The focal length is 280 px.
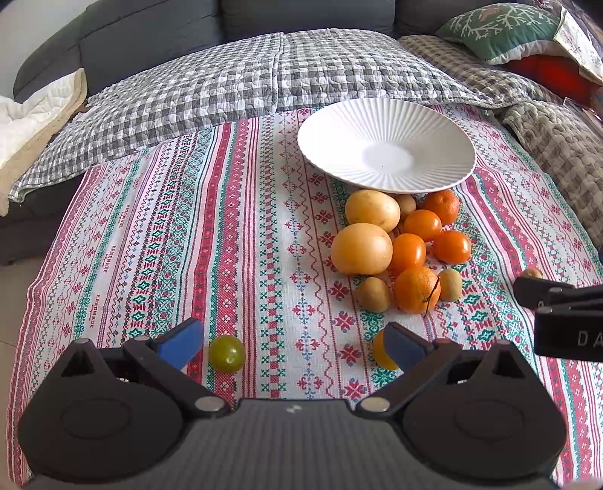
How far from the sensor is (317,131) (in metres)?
0.33

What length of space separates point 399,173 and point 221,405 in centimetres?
30.4

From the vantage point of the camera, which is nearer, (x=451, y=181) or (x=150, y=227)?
(x=451, y=181)

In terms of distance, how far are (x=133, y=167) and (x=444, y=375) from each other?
19.50 inches

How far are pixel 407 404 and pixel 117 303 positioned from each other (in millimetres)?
291

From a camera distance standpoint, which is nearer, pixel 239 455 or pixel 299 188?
pixel 239 455

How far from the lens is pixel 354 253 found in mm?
215

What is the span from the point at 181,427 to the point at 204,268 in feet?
0.74

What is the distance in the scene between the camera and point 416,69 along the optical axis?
38.9 centimetres

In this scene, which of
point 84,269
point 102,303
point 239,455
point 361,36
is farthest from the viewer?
point 361,36

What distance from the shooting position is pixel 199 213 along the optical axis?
0.31 meters

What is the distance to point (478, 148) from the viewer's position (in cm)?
32.1

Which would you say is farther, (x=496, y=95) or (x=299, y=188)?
(x=496, y=95)

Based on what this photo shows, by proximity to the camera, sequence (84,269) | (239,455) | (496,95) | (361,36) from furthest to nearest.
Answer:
(361,36)
(496,95)
(84,269)
(239,455)

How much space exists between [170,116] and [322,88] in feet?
0.87

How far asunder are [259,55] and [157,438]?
659 millimetres

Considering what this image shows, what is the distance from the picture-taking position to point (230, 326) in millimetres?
230

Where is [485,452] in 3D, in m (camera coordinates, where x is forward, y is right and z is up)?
(0.036, 0.039, -0.040)

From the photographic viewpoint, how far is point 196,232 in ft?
0.97

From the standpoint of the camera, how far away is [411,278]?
0.656 ft

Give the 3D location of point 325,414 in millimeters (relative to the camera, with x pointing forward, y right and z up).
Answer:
(58, 8, -36)

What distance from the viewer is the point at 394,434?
49mm

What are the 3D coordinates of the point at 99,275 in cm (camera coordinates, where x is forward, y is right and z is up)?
(28.3, -23.6, -2.1)
